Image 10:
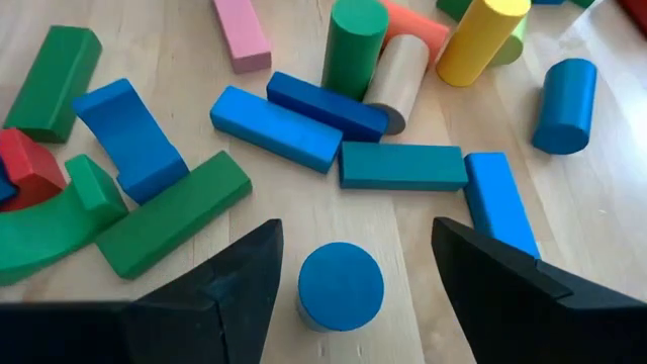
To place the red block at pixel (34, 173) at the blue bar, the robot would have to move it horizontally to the right in the image.
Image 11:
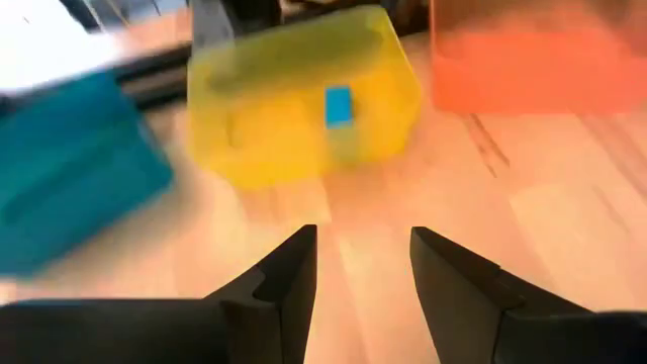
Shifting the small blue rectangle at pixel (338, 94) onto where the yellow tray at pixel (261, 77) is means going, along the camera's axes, 78 millimeters left, 25 millimeters up and 27 millimeters forward.
